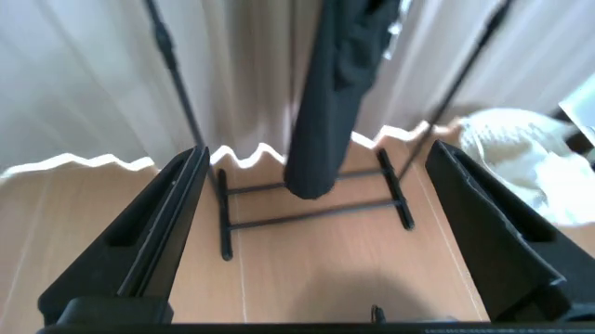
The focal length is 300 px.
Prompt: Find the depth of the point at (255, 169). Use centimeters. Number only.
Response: 142.4

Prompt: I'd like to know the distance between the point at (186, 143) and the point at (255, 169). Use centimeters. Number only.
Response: 32.4

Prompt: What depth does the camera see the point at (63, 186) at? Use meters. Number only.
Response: 1.351

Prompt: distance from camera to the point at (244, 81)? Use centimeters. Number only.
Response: 106.7

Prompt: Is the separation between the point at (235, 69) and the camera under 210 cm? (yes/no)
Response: yes

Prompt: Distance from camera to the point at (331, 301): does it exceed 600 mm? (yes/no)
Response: yes

